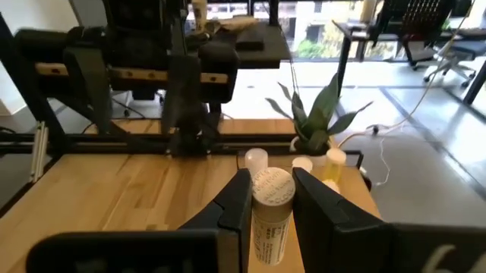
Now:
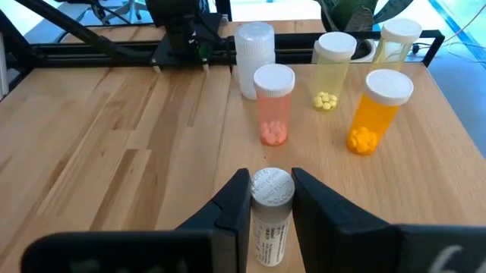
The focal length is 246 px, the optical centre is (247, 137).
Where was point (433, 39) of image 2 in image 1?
[359, 154]
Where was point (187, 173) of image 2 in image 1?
hidden
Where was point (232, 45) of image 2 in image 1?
[229, 139]
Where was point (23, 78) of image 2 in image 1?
[55, 162]
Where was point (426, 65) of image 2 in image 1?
[358, 168]
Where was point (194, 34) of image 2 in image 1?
[200, 132]
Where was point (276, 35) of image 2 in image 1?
[262, 132]
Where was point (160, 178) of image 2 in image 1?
hidden
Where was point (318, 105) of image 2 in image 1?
hidden
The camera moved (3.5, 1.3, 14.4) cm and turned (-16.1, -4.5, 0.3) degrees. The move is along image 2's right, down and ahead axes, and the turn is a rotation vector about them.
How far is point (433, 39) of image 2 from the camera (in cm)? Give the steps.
Same point in image 1: (359, 154)
Lens distortion: small
With the camera's turn undone = (359, 154) rotated by (16.1, 4.5, -0.3) degrees = (386, 83)
Parallax in x = 386 - 433 = -47 px
Pixels from centre = 386 - 247 = 139 px
Depth = (focal length × move right - pixels from centre × move ahead) / parallax = (246 × 3.5 - 139 × 14.4) / (-47) = (861 - 2001.6) / (-47) = -1140.6 / (-47) = 24.3 cm
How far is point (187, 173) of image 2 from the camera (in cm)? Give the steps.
Same point in image 1: hidden, so can't triangulate
Depth ≈ 36.1 cm
